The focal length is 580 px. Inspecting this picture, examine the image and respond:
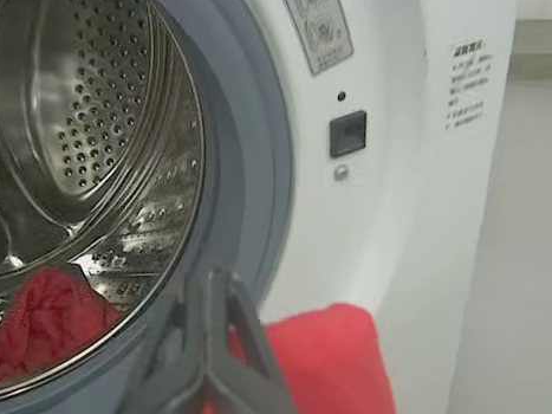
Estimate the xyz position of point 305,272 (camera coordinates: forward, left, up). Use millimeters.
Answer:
(362, -17, -41)

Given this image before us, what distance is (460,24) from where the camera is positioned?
303 mm

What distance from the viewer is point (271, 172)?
1.020ft

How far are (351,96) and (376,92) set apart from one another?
0.051ft

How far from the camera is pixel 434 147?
1.105 ft

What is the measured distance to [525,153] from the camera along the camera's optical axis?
1199 mm

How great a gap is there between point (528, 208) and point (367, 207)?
79.0 cm

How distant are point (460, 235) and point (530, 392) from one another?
0.444 metres

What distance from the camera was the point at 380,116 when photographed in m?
0.329

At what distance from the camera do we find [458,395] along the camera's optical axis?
0.729 m

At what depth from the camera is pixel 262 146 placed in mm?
299

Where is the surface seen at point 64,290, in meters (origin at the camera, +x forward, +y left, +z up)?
(0.452, 0.170, -0.067)

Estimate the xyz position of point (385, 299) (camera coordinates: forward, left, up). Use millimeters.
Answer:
(380, -69, -60)

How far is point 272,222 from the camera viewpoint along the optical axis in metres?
0.327

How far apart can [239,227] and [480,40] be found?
0.156 m

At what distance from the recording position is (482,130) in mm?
349

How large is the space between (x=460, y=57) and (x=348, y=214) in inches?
4.08
